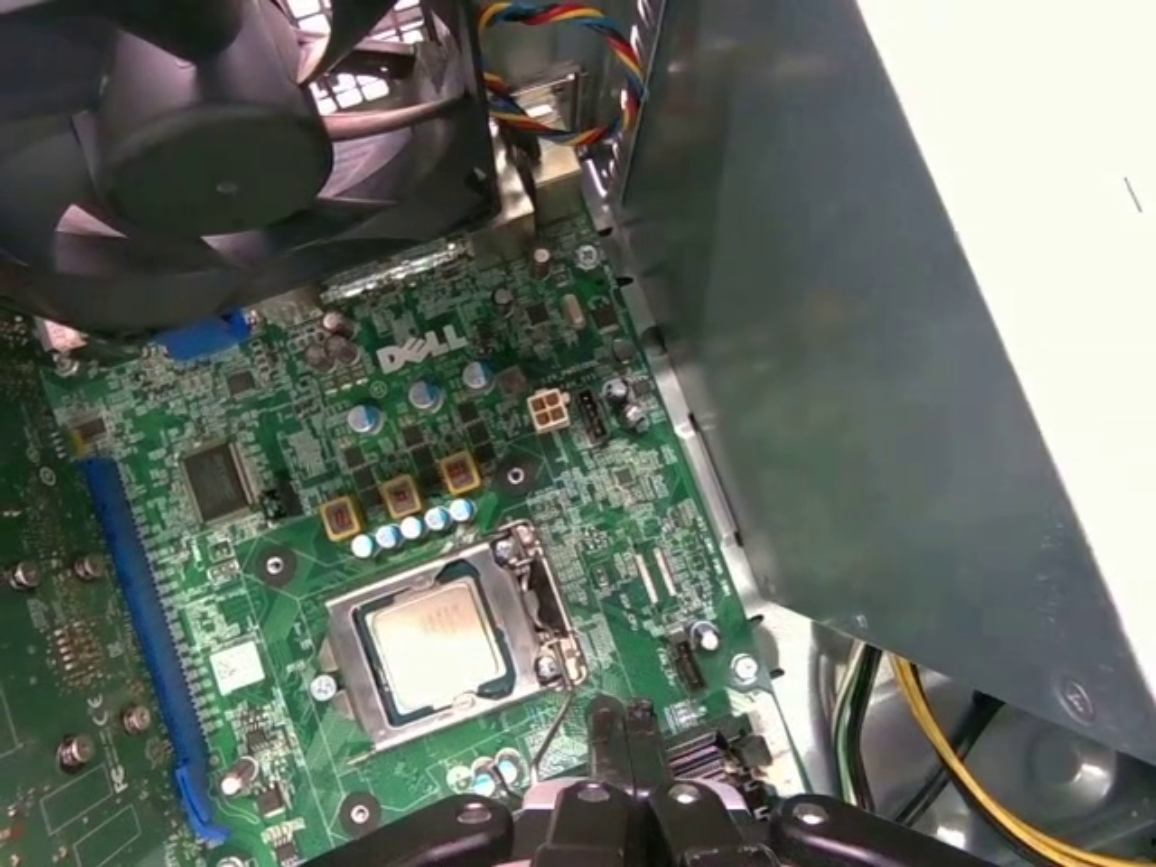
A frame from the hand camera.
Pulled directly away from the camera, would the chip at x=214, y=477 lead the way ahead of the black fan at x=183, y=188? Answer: Yes
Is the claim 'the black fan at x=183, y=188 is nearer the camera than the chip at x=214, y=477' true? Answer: Yes
